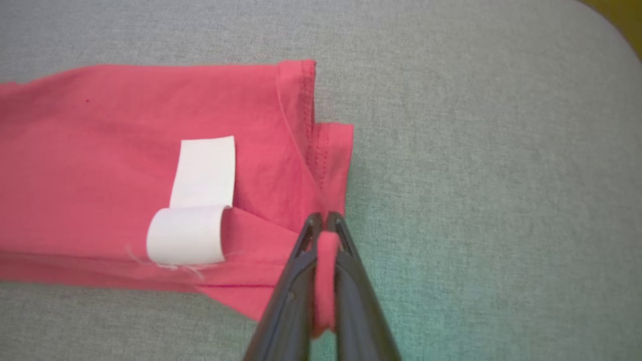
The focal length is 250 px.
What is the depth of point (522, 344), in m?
0.121
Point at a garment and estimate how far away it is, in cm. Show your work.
Position in the image: (97, 123)
Endpoints: (176, 67), (176, 290)
Span in the image = 290 - 67 = 223 px
Actual span ≈ 11.9 cm
Depth = focal length * actual span / span in the image = 250 * 11.9 / 223 = 13.3 cm
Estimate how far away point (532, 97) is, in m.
0.166
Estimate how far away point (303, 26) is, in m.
0.177
